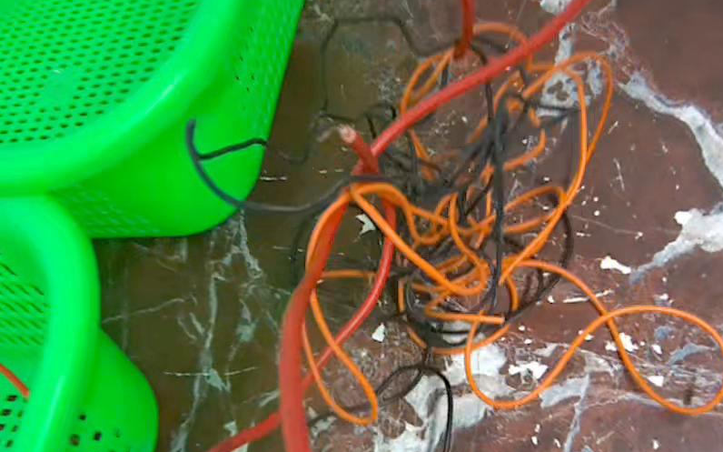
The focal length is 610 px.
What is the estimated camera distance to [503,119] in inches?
10.70

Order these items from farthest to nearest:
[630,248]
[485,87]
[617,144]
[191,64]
[485,87], [617,144], [630,248], [191,64]

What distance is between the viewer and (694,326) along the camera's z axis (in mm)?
210

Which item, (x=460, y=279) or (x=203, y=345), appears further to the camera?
(x=203, y=345)

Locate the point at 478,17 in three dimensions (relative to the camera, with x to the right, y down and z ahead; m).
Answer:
(0.054, -0.091, 0.305)

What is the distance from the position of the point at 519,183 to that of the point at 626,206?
4.1cm

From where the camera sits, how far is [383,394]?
230mm

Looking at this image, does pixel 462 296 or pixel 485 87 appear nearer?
pixel 462 296

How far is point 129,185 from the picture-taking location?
0.221 metres

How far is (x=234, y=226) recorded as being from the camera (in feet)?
0.950

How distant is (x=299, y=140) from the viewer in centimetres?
30.3

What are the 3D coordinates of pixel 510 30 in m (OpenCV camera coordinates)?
(0.067, -0.083, 0.294)

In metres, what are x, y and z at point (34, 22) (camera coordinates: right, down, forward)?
(-0.222, -0.126, 0.412)

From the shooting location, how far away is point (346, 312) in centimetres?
25.1

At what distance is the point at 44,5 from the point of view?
423 millimetres

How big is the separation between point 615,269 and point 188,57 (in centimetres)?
16.3

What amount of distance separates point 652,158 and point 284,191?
0.156 meters

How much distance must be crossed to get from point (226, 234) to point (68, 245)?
0.112 metres

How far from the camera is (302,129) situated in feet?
1.003

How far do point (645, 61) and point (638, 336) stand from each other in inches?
4.45

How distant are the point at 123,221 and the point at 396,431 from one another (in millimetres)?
138

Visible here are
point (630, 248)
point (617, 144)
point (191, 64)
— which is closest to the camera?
point (191, 64)
